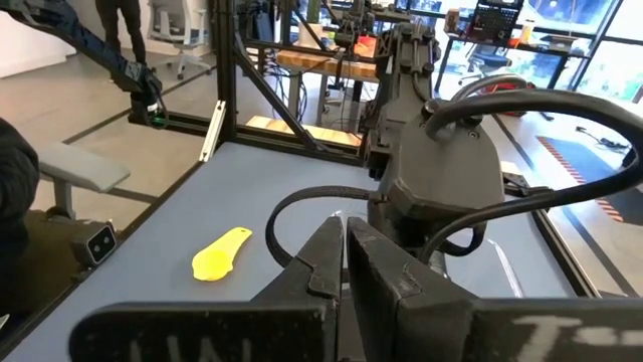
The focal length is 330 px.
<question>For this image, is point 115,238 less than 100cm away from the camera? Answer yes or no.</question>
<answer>Yes.</answer>
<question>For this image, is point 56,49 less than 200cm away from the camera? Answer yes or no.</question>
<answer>No.</answer>
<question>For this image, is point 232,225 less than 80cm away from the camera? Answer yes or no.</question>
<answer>Yes.</answer>
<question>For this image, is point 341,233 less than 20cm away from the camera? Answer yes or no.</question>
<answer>Yes.</answer>
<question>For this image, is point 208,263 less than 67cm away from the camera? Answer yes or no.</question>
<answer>Yes.</answer>
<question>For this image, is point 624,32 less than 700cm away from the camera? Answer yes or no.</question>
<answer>Yes.</answer>
